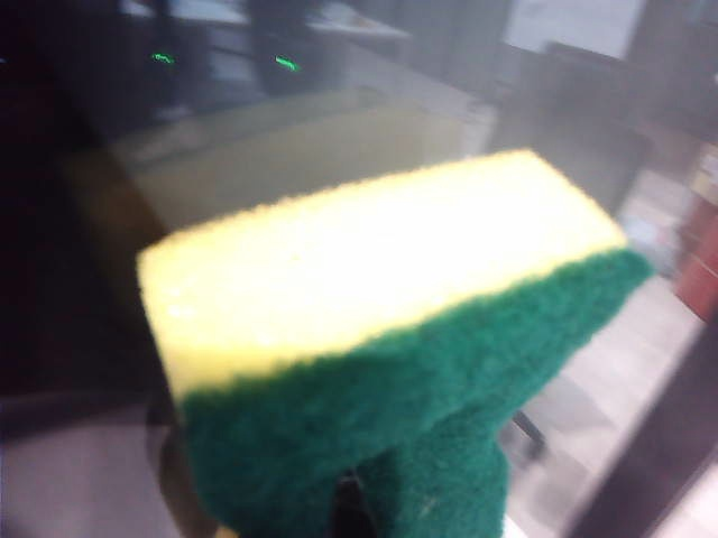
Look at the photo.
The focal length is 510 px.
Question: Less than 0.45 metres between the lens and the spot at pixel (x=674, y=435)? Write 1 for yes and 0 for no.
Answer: 0

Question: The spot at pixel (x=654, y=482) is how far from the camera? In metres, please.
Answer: 0.603 metres from the camera.

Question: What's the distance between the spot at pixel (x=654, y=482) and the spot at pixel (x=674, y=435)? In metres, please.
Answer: Looks like 0.074 metres.

